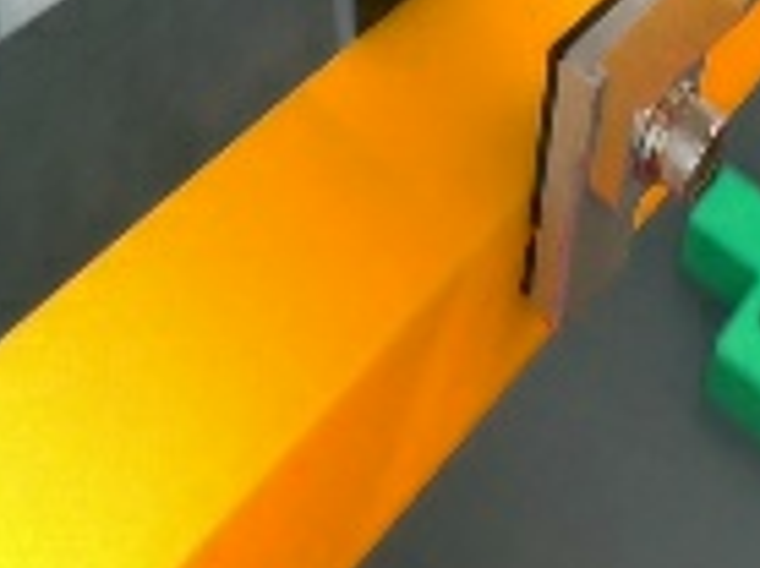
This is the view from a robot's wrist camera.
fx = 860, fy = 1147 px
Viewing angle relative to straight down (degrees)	42
